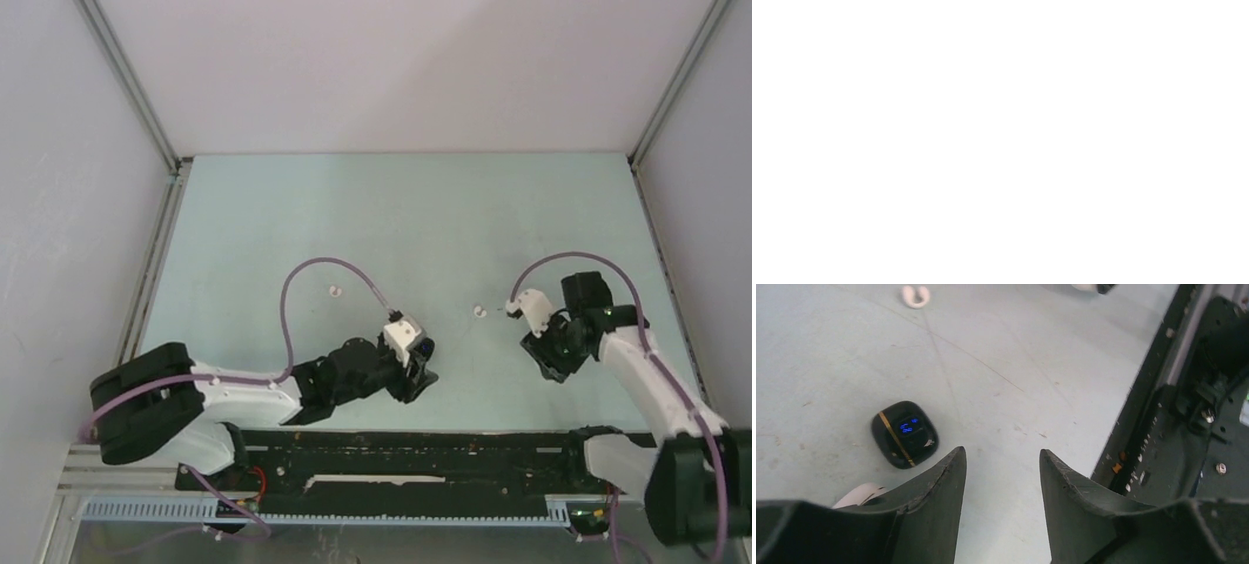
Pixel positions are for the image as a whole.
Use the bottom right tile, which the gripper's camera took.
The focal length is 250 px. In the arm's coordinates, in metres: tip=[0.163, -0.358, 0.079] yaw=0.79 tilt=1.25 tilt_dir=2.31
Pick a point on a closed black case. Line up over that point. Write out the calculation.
Closed black case: at (904, 434)
Going straight down, the gripper lands at: (988, 473)
Offset right in the picture: about -0.068 m
Offset up in the picture: about 0.025 m
Picture right, in the arm's axes = (cos(yaw), sin(yaw)) = (cos(0.79), sin(0.79)) = (0.704, 0.710)
Picture up, in the arm's axes = (-sin(yaw), cos(yaw)) = (-0.710, 0.704)
Move = offset right * picture right + offset up * picture up = -0.068 * (0.704, 0.710) + 0.025 * (-0.710, 0.704) = (-0.066, -0.031) m
Goal = tip + move = (0.163, -0.358) + (-0.066, -0.031) = (0.097, -0.389) m
Length of the move = sqrt((-0.066)^2 + (-0.031)^2) = 0.073 m
Lined up before the move (within 0.02 m)? 0.073 >= 0.02, so no
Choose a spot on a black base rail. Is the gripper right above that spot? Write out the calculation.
Black base rail: at (1163, 430)
Going straight down, the gripper lands at: (988, 473)
Offset right in the picture: about 0.179 m
Offset up in the picture: about 0.047 m
Picture right, in the arm's axes = (cos(yaw), sin(yaw)) = (cos(0.79), sin(0.79)) = (0.704, 0.710)
Picture up, in the arm's axes = (-sin(yaw), cos(yaw)) = (-0.710, 0.704)
Move = offset right * picture right + offset up * picture up = 0.179 * (0.704, 0.710) + 0.047 * (-0.710, 0.704) = (0.093, 0.160) m
Goal = tip + move = (0.163, -0.358) + (0.093, 0.160) = (0.256, -0.198) m
Length of the move = sqrt(0.093^2 + 0.160^2) = 0.185 m
Lined up (within 0.02 m)? 0.185 >= 0.02, so no
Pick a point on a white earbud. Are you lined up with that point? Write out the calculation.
White earbud: at (915, 295)
Going straight down, the gripper lands at: (988, 473)
Offset right in the picture: about -0.080 m
Offset up in the picture: about 0.179 m
Picture right, in the arm's axes = (cos(yaw), sin(yaw)) = (cos(0.79), sin(0.79)) = (0.704, 0.710)
Picture up, in the arm's axes = (-sin(yaw), cos(yaw)) = (-0.710, 0.704)
Move = offset right * picture right + offset up * picture up = -0.080 * (0.704, 0.710) + 0.179 * (-0.710, 0.704) = (-0.183, 0.069) m
Goal = tip + move = (0.163, -0.358) + (-0.183, 0.069) = (-0.020, -0.289) m
Length of the move = sqrt((-0.183)^2 + 0.069^2) = 0.196 m
Lined up (within 0.02 m)? 0.196 >= 0.02, so no
